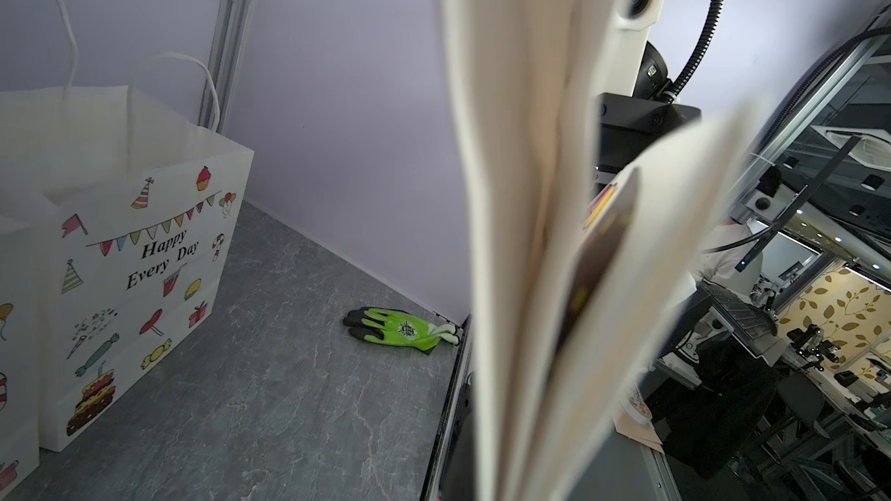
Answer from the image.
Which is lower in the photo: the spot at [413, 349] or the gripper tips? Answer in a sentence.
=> The gripper tips are lower in the photo.
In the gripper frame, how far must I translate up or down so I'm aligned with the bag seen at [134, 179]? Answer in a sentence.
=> Nudge it 0.3 centimeters up.
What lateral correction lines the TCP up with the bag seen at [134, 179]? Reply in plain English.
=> 30.0 centimeters left to line up with the bag seen at [134, 179].
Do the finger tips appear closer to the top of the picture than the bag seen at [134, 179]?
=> No.
